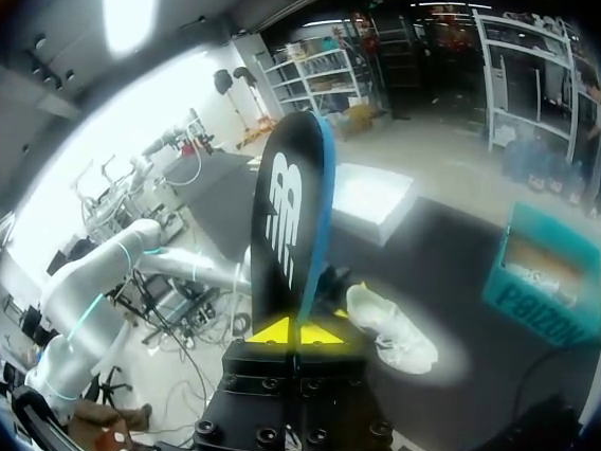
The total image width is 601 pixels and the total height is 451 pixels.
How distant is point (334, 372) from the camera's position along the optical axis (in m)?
0.071

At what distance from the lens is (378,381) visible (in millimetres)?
419

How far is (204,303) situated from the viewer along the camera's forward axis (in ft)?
5.950

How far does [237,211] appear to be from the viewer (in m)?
1.235

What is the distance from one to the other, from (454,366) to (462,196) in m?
1.871

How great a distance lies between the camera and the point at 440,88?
354.1 cm

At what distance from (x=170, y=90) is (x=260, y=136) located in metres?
2.351

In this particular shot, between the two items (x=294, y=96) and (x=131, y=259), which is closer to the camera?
(x=131, y=259)

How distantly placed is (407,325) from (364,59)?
3.509 m

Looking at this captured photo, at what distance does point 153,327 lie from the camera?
176.0 cm

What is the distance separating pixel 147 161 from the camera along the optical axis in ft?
3.653

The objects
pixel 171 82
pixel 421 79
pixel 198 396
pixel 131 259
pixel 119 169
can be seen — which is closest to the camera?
pixel 131 259

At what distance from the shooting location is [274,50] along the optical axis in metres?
4.049

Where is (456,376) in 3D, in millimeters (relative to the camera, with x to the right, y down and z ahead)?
(375, 350, 340)

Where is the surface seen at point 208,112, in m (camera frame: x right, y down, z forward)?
(-1.854, -2.331, 3.895)

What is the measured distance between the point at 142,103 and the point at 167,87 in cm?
57.8

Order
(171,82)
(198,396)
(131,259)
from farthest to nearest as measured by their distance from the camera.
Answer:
(171,82)
(198,396)
(131,259)

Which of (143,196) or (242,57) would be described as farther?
(242,57)

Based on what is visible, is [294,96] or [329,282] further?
[294,96]

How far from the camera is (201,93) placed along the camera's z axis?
3.625 metres

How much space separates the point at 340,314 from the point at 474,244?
1.633ft

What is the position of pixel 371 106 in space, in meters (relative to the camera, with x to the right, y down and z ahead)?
(1.163, -1.961, 3.162)

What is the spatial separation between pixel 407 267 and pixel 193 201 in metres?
1.609
